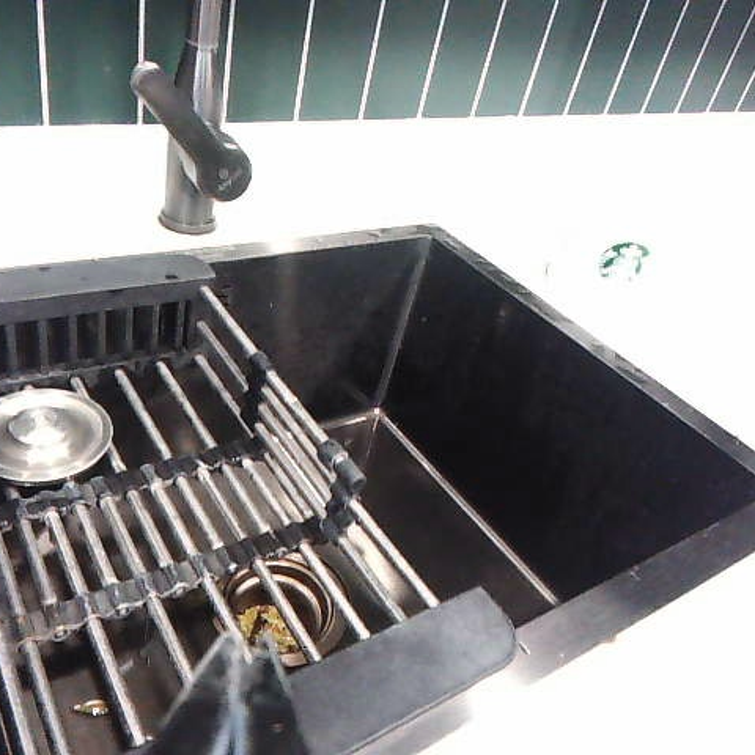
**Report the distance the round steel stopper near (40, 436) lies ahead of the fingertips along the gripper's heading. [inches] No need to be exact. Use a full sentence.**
Looking down the gripper's axis, the fingertips are behind the round steel stopper near (40, 436) by 12 in.

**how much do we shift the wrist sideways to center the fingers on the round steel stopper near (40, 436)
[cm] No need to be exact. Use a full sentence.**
Centering the tool tip on the round steel stopper near (40, 436) calls for a sideways translation of 16 cm left.

